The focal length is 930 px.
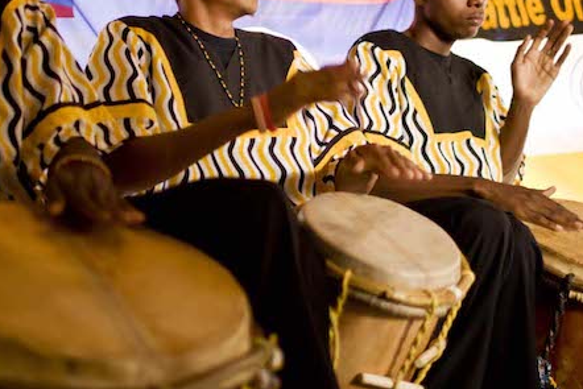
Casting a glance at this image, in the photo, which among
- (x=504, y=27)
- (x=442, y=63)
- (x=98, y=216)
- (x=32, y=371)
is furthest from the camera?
(x=504, y=27)

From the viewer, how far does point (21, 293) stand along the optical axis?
1167 millimetres

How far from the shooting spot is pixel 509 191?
249 centimetres

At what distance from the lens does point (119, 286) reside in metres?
1.26

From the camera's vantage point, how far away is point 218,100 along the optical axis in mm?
2459

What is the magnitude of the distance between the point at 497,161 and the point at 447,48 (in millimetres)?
433

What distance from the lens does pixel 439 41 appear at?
3191 mm

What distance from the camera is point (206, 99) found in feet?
8.01

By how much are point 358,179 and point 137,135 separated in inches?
22.8

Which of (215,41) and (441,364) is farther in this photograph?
(215,41)

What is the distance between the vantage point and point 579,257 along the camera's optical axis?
7.69ft

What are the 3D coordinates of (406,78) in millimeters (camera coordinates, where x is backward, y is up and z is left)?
(-2978, 372, -369)

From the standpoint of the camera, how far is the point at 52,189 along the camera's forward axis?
1616 mm

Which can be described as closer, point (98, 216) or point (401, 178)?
point (98, 216)

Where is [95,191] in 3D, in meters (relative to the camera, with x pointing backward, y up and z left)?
(-1.56, 0.00, 0.33)

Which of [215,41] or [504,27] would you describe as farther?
[504,27]

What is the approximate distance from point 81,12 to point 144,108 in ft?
5.47

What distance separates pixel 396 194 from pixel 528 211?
1.20ft

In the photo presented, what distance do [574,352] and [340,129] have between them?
0.85 m

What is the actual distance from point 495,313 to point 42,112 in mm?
1145

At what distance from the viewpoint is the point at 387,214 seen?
202 centimetres

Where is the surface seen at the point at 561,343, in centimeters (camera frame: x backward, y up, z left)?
(-237, -37, -67)

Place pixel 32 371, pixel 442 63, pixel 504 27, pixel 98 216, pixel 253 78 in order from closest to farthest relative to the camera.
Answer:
1. pixel 32 371
2. pixel 98 216
3. pixel 253 78
4. pixel 442 63
5. pixel 504 27
